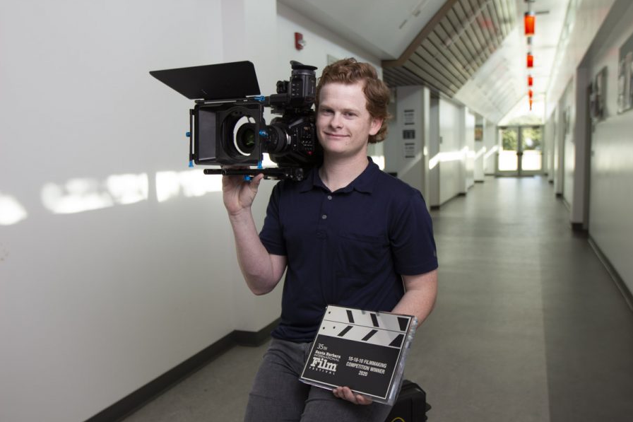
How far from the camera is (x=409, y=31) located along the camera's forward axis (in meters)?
7.43

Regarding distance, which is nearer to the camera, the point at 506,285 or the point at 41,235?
the point at 41,235

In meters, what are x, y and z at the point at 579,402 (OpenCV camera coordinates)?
(1.39, 1.01, 2.99)

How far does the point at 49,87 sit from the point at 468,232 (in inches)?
298

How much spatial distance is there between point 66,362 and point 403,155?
9375 millimetres

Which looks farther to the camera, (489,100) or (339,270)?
(489,100)

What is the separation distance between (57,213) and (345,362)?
163 centimetres

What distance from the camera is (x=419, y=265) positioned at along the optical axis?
163 cm

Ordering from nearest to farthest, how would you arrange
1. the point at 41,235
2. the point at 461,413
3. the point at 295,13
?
the point at 41,235 < the point at 461,413 < the point at 295,13

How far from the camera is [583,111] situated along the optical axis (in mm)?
8986

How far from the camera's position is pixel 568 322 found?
435 cm

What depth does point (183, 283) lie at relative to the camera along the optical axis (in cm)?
343

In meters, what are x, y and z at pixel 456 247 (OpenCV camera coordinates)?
(1.91, 0.49, 7.77)

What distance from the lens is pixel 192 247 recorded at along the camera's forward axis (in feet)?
11.6

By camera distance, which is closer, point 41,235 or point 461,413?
point 41,235

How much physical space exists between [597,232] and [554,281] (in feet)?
6.65

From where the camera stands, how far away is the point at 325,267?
1.67 metres

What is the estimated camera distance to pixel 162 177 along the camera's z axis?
10.6 ft

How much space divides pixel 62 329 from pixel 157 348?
727 mm

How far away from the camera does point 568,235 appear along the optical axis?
8.41m

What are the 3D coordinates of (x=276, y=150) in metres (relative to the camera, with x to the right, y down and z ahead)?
(-0.11, -0.17, 1.59)

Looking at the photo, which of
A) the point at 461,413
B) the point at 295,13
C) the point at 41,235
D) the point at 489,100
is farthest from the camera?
the point at 489,100

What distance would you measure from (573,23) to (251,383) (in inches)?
374
